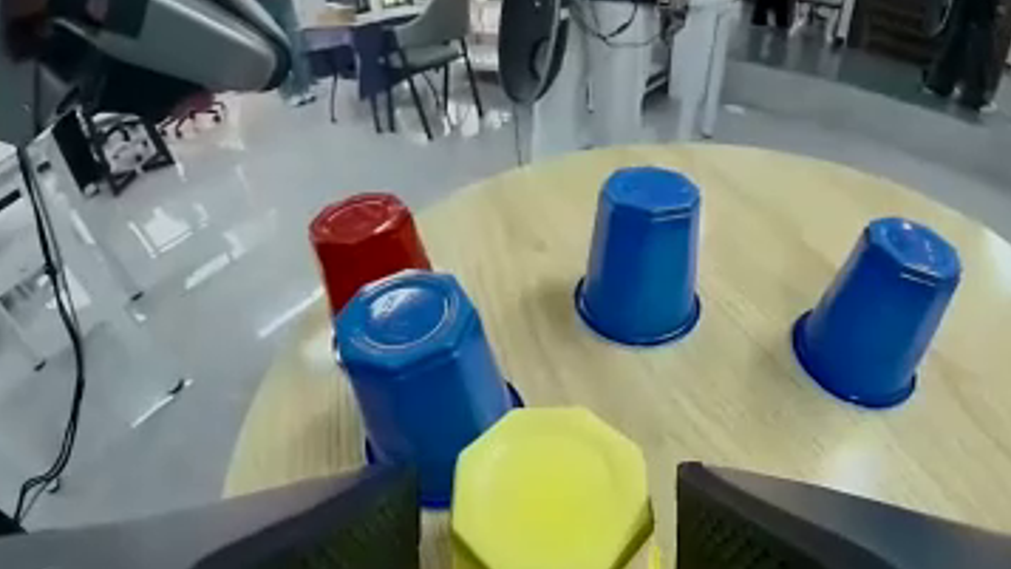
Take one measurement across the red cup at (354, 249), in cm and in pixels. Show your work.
Physical size ≈ 4.8 cm
Edges: (321, 263), (416, 225)
Apparent size = √((416 - 321)² + (263 - 225)²) = 102 px
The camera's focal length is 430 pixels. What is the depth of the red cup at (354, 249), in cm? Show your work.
Distance = focal length · physical size / apparent size = 430 · 4.8 / 102 = 20.2 cm
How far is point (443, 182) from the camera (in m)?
1.936
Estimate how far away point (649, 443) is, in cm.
18.1
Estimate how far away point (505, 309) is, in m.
0.253
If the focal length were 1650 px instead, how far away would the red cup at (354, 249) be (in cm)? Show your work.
Distance = focal length · physical size / apparent size = 1650 · 4.8 / 102 = 77.6 cm
